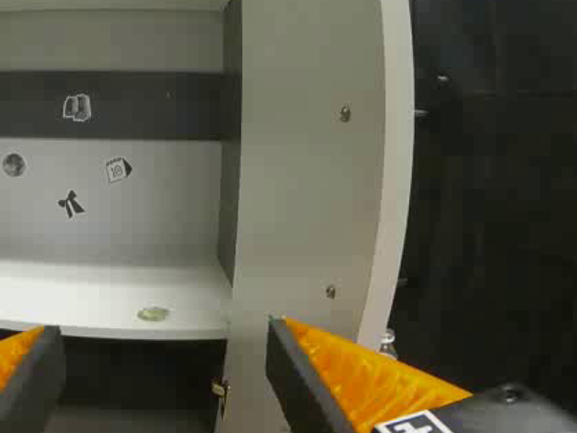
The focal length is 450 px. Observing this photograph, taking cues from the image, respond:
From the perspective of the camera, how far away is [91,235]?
2.200ft

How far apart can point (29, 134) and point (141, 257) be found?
29.2 centimetres

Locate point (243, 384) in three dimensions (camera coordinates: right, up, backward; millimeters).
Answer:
(-31, -179, -389)

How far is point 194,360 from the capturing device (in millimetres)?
690

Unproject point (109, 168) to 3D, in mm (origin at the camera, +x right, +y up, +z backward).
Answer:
(-284, 82, -656)

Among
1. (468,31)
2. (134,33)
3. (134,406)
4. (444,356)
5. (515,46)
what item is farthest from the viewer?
(444,356)

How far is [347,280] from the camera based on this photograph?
21.1 centimetres

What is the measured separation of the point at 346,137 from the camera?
21.1cm

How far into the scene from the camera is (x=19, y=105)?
584 millimetres

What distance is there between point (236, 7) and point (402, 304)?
1.052 metres

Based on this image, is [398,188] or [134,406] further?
[134,406]

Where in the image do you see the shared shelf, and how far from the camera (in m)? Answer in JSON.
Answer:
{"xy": [44, 290], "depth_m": 0.483}

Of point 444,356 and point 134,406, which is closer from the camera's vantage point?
point 134,406

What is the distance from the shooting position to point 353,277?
0.673ft

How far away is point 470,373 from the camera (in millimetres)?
1031

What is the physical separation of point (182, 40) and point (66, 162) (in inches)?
11.70

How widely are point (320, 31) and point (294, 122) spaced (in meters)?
0.073

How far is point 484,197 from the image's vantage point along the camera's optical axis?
1019 mm
